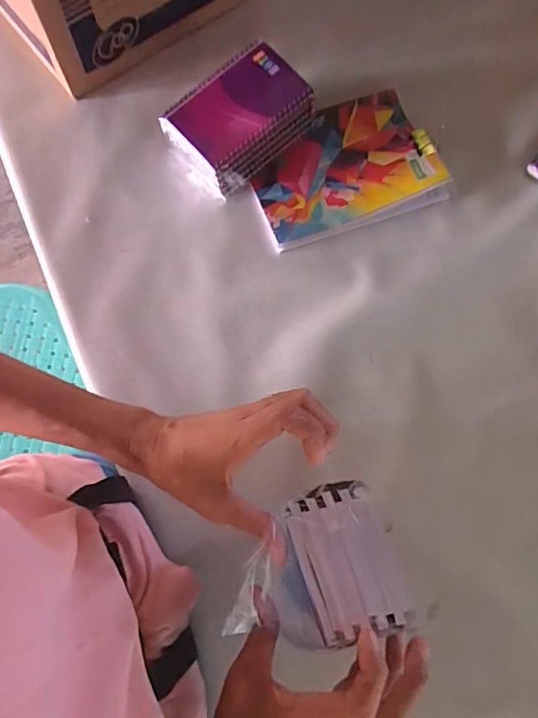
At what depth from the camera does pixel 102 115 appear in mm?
548

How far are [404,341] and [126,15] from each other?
1.425 ft

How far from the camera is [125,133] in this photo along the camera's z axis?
544 mm

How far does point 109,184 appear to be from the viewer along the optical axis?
21.24 inches

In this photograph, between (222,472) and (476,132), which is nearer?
(222,472)

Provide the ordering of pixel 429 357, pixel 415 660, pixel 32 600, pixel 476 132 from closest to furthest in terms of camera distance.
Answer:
pixel 32 600, pixel 415 660, pixel 429 357, pixel 476 132

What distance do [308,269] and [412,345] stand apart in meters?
0.130

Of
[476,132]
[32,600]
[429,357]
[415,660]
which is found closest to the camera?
[32,600]

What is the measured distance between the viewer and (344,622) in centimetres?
31.7

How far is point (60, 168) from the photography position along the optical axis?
541 mm

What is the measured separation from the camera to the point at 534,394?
0.489 metres

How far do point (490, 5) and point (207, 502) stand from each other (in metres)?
0.671

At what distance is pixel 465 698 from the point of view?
415mm

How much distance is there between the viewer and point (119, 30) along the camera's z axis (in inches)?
20.48

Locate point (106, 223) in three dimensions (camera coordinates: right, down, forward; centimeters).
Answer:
(-17.2, -14.3, 53.0)

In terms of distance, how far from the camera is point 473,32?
58.8 cm

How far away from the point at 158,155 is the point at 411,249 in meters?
0.288

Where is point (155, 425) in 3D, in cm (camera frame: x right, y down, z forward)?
(-7.9, 4.7, 35.2)

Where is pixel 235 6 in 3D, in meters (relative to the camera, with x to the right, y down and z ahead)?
(-0.039, -0.412, 0.586)

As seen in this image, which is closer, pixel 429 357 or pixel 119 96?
pixel 429 357

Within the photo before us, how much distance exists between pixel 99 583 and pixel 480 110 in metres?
0.585

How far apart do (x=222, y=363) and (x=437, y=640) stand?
313mm
